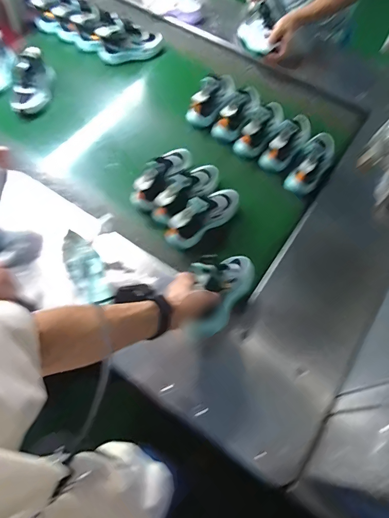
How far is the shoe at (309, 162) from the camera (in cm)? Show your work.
Edges: (330, 134), (295, 194)
Physical span across the line of sight: about 18.9 cm
Apparent span = sqrt((330 - 295)^2 + (194 - 134)^2) = 69 px
Focal length: about 360 px
Depth = focal length * physical span / apparent span = 360 * 18.9 / 69 = 98.6 cm
